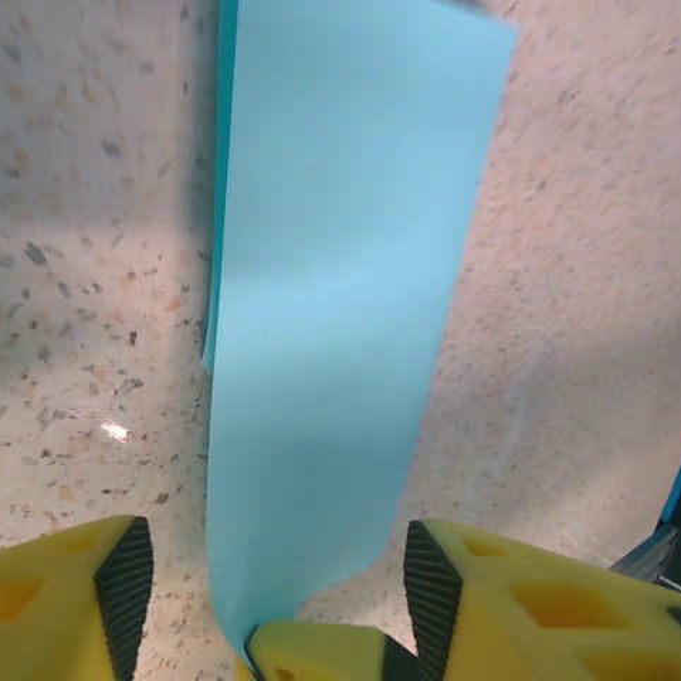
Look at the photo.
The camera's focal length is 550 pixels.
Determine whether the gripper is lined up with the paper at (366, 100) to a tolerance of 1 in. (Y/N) N
